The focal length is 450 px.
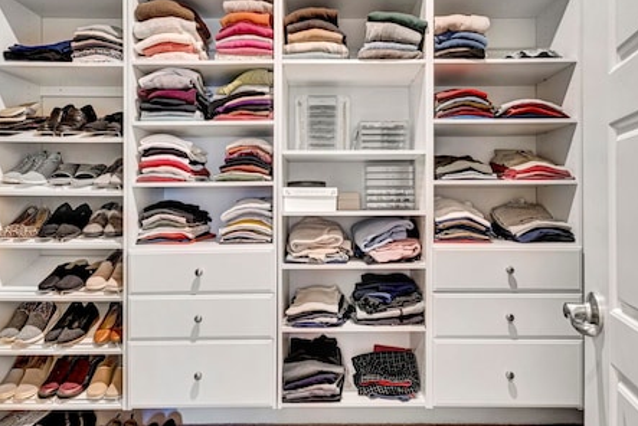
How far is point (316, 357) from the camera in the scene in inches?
80.8

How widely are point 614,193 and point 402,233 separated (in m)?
1.22

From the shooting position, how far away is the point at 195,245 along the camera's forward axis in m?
1.96

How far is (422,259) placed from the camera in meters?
1.98

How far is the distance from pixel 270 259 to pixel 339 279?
1.63ft

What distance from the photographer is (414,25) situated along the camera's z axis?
1887 mm

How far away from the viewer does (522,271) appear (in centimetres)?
191

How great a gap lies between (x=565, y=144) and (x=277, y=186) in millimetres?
1298

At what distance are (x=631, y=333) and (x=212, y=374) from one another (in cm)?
159

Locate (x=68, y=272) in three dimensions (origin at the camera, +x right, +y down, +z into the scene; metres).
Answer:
(-1.13, 0.27, 2.07)

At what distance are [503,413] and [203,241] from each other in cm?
163

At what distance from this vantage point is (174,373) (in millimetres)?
1918

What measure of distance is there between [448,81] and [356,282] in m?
1.09

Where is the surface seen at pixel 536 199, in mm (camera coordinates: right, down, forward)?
(1097, -71, 2277)

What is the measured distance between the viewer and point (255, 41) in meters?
1.93

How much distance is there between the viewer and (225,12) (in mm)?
2059

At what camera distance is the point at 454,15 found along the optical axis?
2022mm

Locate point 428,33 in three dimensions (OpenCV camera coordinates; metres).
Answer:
(0.47, -0.77, 1.90)
